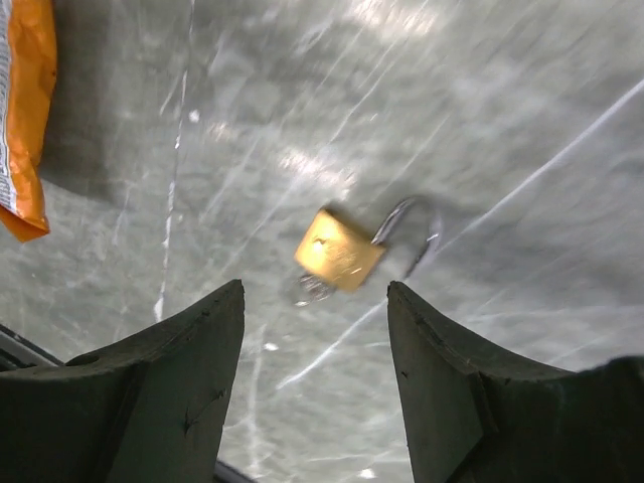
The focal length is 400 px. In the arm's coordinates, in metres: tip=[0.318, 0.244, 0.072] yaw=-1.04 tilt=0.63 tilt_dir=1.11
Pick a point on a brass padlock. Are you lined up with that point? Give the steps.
Brass padlock: pixel (338, 256)
Spot straight below the gripper: (357, 244)
Offset right in the image ≈ -0.009 m
Offset up in the image ≈ -0.007 m
Image right, in the arm's axes = (cos(yaw), sin(yaw)) = (cos(-1.04), sin(-1.04)) = (0.506, -0.862)
Image up, in the arm's axes = (-sin(yaw), cos(yaw)) = (0.862, 0.506)
Move = offset right × image right + offset up × image up = -0.009 × (0.506, -0.862) + (-0.007) × (0.862, 0.506) = (-0.011, 0.004) m
Target = tip + move = (0.318, 0.244) + (-0.011, 0.004) = (0.307, 0.248) m
Distance to move = √((-0.011)² + 0.004²) = 0.012 m
Lined up (within 0.02 m)? 0.012 < 0.02, so yes
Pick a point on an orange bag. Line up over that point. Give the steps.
Orange bag: pixel (27, 35)
Spot straight below the gripper: (357, 244)
Offset right in the image ≈ -0.161 m
Offset up in the image ≈ 0.096 m
Image right, in the arm's axes = (cos(yaw), sin(yaw)) = (cos(-1.04), sin(-1.04)) = (0.506, -0.862)
Image up, in the arm's axes = (-sin(yaw), cos(yaw)) = (0.862, 0.506)
Move = offset right × image right + offset up × image up = -0.161 × (0.506, -0.862) + 0.096 × (0.862, 0.506) = (0.001, 0.187) m
Target = tip + move = (0.318, 0.244) + (0.001, 0.187) = (0.319, 0.431) m
Distance to move = √(0.001² + 0.187²) = 0.187 m
Lined up before moving (within 0.02 m)? 0.187 ≥ 0.02, so no
